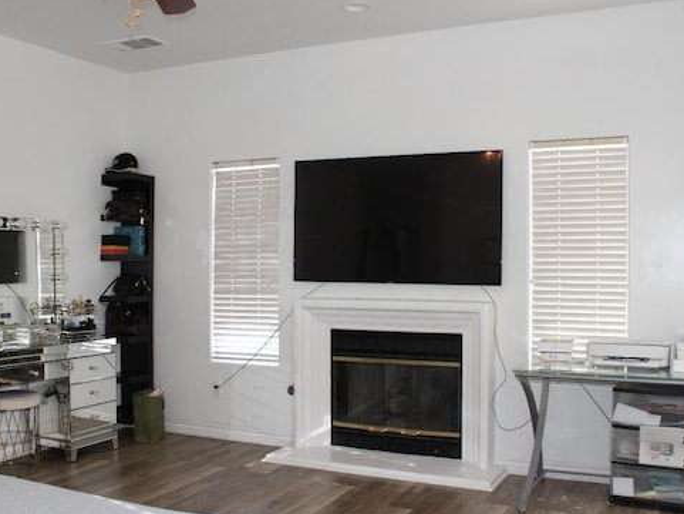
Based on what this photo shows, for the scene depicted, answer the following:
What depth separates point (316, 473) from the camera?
4.69 meters

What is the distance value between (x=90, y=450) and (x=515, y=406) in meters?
2.93

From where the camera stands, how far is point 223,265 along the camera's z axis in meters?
5.67

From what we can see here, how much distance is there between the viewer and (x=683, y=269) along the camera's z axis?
4285 millimetres

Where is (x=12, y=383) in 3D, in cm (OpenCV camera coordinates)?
(-208, 80, 472)

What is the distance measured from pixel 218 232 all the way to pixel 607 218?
277 centimetres

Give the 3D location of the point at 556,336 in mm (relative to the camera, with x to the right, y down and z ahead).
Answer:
(1302, 484, 4584)

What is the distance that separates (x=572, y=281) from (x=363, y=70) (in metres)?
1.95

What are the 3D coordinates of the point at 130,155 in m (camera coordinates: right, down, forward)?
(-1.62, -0.77, 5.79)

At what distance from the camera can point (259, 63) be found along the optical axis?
549cm

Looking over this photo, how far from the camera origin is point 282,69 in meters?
5.40

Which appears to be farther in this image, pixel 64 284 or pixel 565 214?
pixel 64 284

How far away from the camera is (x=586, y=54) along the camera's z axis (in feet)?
14.8

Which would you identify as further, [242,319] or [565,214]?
[242,319]

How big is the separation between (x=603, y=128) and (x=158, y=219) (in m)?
3.33

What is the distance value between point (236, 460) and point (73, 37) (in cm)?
302

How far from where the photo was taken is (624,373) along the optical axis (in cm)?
388

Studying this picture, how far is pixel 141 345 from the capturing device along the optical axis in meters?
5.82

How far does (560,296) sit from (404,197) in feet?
3.81

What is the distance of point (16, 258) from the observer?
504 centimetres
